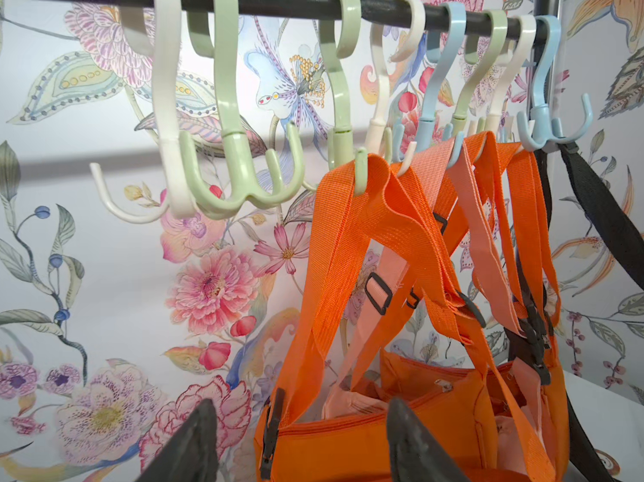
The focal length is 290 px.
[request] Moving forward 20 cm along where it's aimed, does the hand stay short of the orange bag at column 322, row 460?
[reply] Nope
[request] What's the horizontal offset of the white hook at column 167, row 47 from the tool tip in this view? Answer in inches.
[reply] Probably 2.7 in left.
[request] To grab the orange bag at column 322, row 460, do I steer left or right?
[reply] The orange bag at column 322, row 460? right.
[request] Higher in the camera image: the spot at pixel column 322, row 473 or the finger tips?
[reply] The finger tips are higher in the camera image.
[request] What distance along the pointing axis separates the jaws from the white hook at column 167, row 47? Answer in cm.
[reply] Roughly 10.9 cm ahead of the tips.
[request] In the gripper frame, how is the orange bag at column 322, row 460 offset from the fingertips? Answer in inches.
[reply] Move 0.9 in right, 10.7 in down and 5.4 in forward.
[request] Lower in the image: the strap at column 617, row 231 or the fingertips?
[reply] The fingertips are lower in the image.
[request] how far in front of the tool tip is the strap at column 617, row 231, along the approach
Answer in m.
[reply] Looks like 0.208 m.
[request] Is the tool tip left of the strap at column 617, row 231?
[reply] Yep
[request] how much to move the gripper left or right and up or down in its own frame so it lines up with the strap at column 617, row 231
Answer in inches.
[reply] To line the gripper up with the strap at column 617, row 231 in its own frame, it should move 12.6 in right and 1.1 in down.
